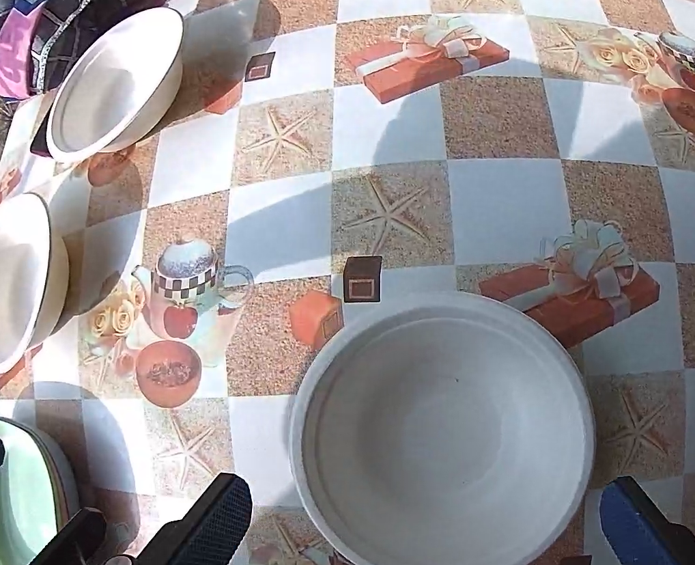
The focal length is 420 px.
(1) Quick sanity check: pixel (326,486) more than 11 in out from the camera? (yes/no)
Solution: no
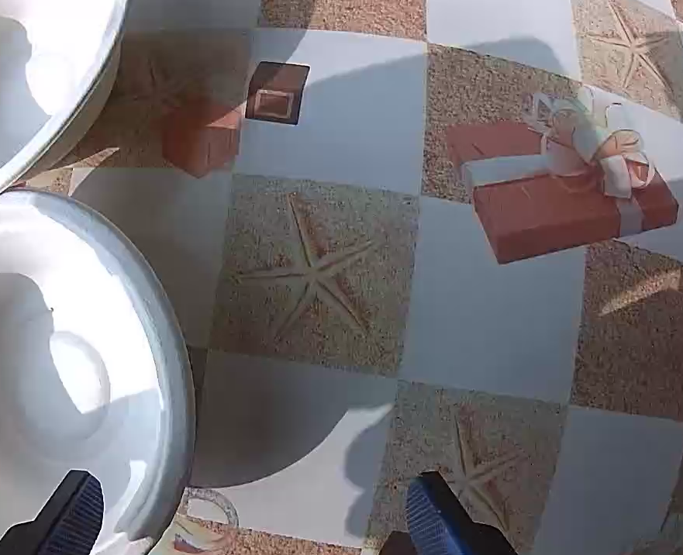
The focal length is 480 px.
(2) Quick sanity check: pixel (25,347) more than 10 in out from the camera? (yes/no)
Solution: no
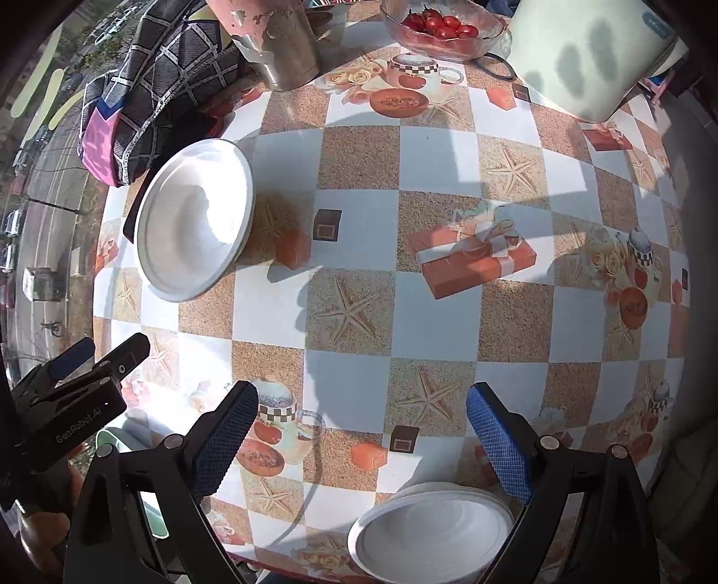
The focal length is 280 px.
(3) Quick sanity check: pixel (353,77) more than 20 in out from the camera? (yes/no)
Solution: no
